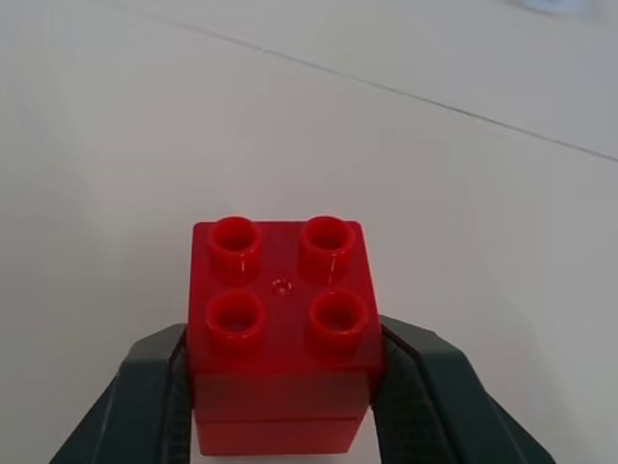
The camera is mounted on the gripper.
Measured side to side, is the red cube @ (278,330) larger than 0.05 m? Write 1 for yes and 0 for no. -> 0
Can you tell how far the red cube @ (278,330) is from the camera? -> About 0.09 m.
